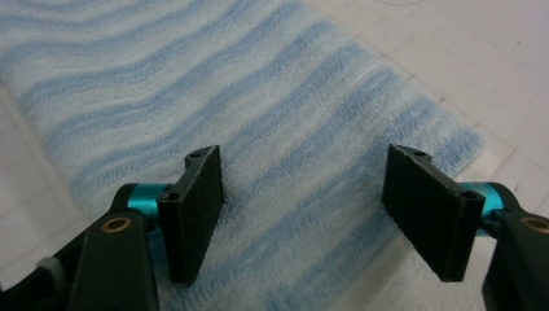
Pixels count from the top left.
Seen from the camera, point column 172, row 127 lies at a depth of 10.9 centimeters.
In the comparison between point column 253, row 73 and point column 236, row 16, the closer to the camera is point column 253, row 73.
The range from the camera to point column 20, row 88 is 13.0 centimeters.
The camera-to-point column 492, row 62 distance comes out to 15.7 centimeters.
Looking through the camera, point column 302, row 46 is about 14.1 centimeters away.
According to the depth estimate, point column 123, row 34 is 14.4 centimeters from the camera.
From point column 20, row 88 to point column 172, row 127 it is 8.4 centimeters.
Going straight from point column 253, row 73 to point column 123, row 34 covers 7.3 centimeters.
